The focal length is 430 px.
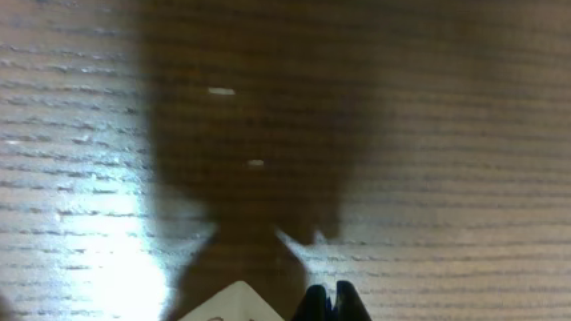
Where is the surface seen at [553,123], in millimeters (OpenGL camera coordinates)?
(67, 9, -103)

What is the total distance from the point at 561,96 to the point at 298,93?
0.065m

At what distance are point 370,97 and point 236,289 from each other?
5.8 cm

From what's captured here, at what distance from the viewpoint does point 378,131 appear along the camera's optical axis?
0.100 metres

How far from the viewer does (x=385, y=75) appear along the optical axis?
0.315 ft

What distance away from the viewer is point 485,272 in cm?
11.7

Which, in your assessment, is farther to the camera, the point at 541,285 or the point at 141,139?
the point at 541,285

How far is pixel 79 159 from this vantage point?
0.098 meters

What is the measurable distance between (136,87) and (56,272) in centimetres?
4.9

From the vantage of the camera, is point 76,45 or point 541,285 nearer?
point 76,45

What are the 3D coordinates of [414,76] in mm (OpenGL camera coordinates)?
(30, 19, -96)

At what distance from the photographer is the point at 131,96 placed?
3.68 inches

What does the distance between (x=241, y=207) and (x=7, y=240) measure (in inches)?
2.08

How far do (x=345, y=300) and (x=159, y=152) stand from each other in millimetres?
51

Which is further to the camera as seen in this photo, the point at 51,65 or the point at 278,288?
the point at 278,288

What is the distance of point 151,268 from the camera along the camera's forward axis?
0.108 m

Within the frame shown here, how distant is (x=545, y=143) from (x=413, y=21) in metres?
0.048

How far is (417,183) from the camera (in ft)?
0.346

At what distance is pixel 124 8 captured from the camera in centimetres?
8.8

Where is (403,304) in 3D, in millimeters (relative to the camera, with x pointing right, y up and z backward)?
(33, -40, -118)

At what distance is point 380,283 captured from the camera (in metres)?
0.115
